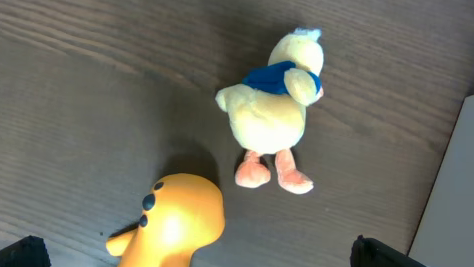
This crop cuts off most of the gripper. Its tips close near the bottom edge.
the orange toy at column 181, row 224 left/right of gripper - left
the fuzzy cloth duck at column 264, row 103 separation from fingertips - 18.5cm
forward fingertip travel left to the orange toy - 11.9cm
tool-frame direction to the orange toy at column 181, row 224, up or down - down
